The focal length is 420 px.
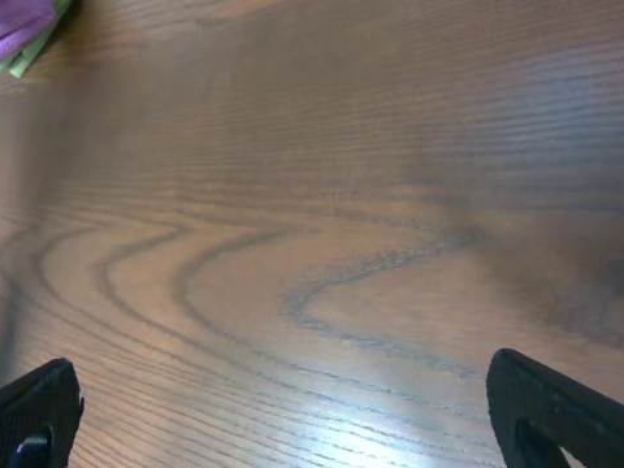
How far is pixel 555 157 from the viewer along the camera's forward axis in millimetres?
200

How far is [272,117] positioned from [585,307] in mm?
207

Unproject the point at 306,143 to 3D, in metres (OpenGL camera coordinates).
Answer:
(-0.004, 0.058, -0.270)

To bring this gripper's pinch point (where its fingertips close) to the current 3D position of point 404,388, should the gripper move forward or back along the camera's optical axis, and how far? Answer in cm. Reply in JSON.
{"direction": "forward", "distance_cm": 11.2}

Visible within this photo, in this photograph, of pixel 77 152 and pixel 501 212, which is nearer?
pixel 501 212

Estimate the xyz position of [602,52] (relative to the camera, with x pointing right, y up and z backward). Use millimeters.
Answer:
(131, 82, -202)

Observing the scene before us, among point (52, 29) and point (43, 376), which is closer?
point (43, 376)

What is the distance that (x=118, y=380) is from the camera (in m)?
0.301

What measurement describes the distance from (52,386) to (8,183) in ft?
1.648

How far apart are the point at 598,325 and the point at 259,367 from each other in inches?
6.55

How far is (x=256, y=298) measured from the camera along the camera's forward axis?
26.0 cm

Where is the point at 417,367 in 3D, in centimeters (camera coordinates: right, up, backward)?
(5.0, -6.3, -20.6)

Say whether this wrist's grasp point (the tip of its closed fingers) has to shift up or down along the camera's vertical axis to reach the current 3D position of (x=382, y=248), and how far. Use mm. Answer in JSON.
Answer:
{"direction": "up", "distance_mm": 27}

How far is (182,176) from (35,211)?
0.218 m

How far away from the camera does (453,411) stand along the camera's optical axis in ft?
0.638

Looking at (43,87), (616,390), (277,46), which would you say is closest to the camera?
(616,390)

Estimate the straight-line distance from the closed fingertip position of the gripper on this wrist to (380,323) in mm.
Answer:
133

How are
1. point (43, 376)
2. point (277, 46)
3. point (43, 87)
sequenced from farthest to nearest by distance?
point (43, 87) > point (277, 46) > point (43, 376)

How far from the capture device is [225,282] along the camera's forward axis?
0.901 feet

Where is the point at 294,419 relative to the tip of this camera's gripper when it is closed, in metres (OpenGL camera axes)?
(-0.001, -0.066, -0.135)

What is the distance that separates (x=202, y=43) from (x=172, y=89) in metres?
0.046

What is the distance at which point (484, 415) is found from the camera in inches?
7.41

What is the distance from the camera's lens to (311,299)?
24.2cm

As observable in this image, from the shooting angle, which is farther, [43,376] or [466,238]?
[466,238]

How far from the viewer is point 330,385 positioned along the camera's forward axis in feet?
0.735

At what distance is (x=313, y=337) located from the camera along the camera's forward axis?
0.235 m

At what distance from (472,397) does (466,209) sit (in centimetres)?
8.6
